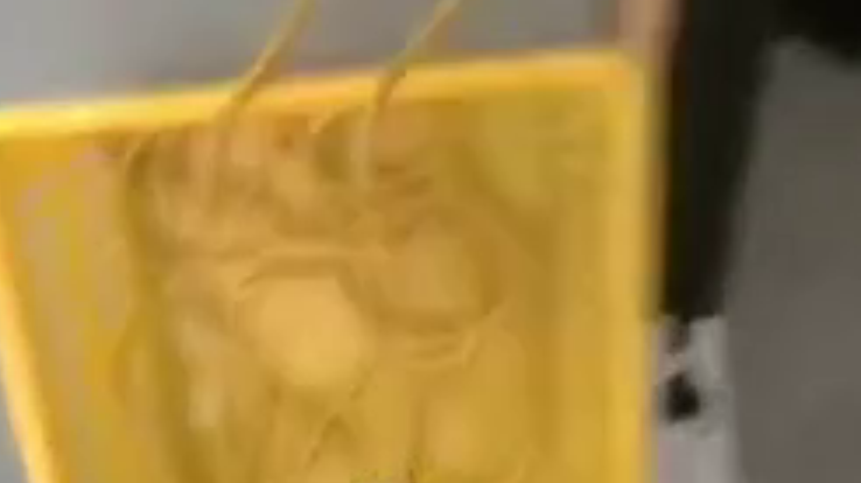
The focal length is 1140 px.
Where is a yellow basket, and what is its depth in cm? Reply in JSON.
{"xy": [313, 271], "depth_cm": 24.8}
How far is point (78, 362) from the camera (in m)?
0.223
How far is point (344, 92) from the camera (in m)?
0.177
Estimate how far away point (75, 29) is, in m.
0.232
